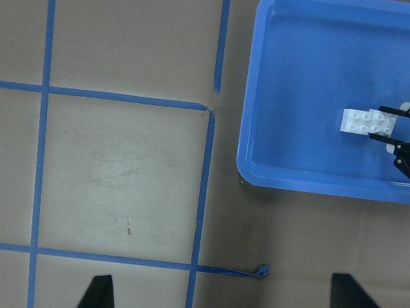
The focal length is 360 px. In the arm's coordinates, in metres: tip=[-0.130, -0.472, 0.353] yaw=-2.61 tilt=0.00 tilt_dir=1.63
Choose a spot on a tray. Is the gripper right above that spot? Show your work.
Tray: at (317, 56)
Where the gripper would land: (205, 163)
Error right in the picture ≈ 0.158 m
Error up in the picture ≈ 0.151 m
Picture right, in the arm's axes = (cos(yaw), sin(yaw)) = (cos(-2.61), sin(-2.61)) = (-0.862, -0.507)
Picture up, in the arm's axes = (-sin(yaw), cos(yaw)) = (0.507, -0.862)
Move = error right · picture right + error up · picture up = 0.158 · (-0.862, -0.507) + 0.151 · (0.507, -0.862) = (-0.060, -0.210) m
Target = tip + move = (-0.130, -0.472) + (-0.060, -0.210) = (-0.190, -0.682) m
Distance to move = √((-0.060)² + (-0.210)²) = 0.218 m
Lined up (within 0.02 m)? 0.218 ≥ 0.02, so no
